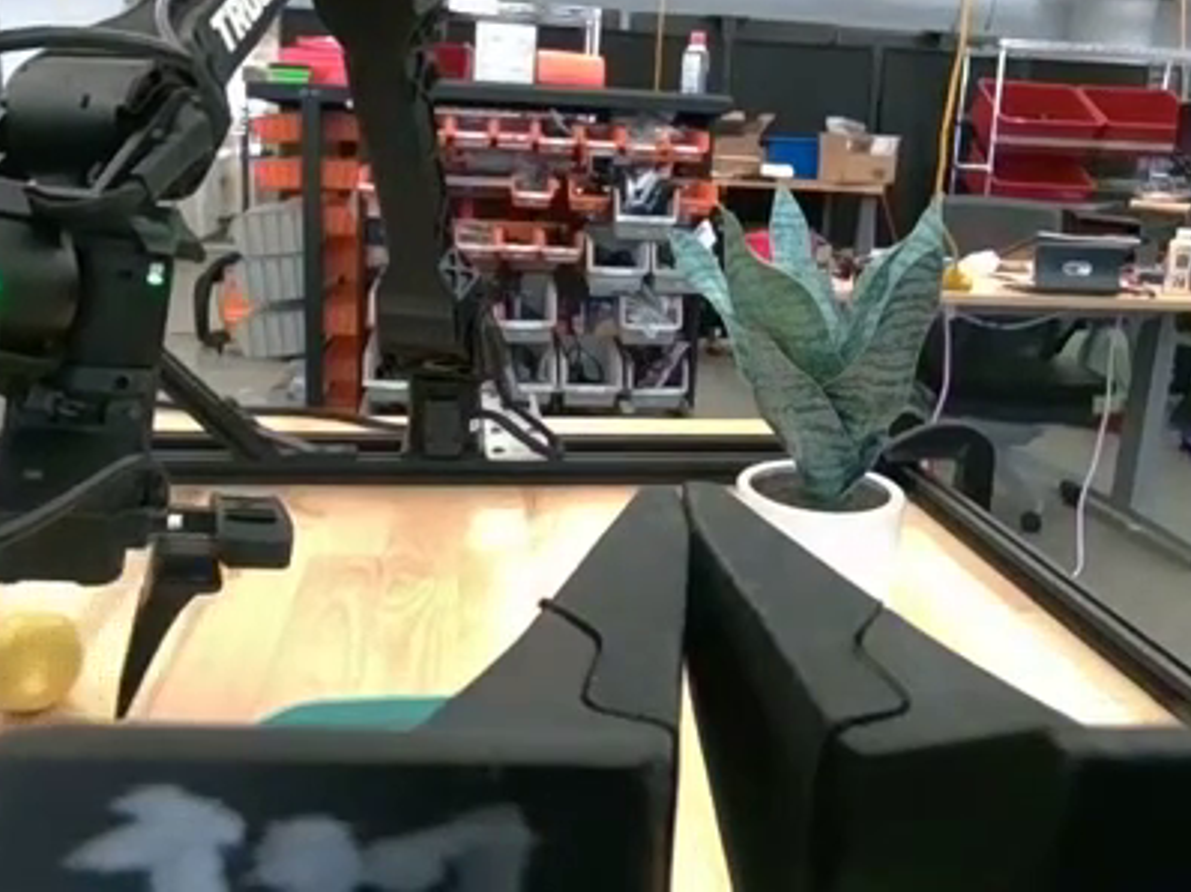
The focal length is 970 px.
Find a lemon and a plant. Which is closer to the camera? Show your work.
Lemon: pixel (28, 657), depth ≈ 41.5 cm
Plant: pixel (827, 351), depth ≈ 49.5 cm
Depths: 41.5 < 49.5
Closer: lemon
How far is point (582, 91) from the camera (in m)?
2.33
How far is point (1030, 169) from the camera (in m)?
4.50
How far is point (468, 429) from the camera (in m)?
0.76
